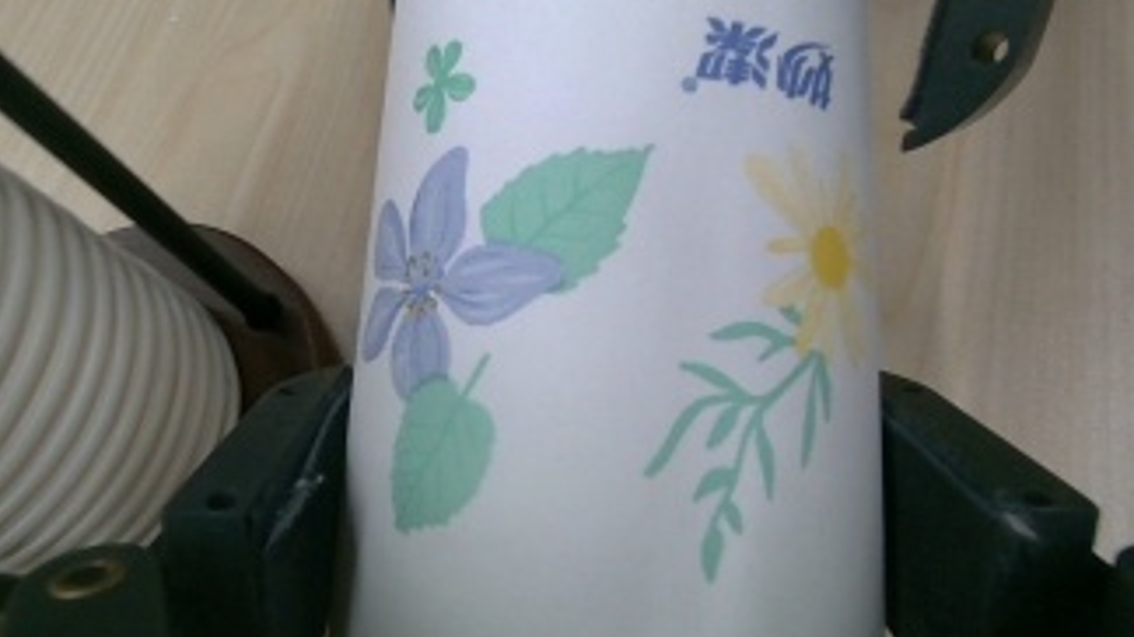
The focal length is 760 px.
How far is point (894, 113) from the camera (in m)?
0.171
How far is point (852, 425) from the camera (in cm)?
6.4
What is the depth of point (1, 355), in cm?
10.9
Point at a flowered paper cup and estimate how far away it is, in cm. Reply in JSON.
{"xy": [607, 628], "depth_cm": 5.5}
